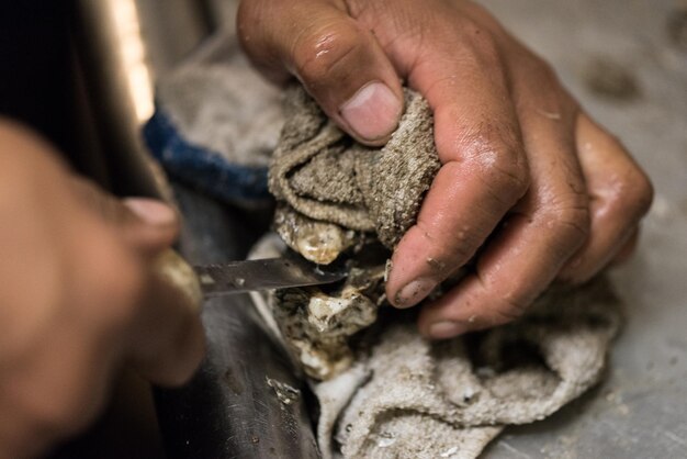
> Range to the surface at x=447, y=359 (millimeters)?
It's 419 millimeters away.
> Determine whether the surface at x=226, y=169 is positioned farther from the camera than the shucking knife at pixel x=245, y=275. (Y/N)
Y
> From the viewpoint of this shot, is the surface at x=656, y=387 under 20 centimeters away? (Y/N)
N
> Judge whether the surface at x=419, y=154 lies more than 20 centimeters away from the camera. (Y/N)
Y
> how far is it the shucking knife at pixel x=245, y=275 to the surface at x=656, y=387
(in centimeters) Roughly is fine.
Straight line: 18 centimeters.
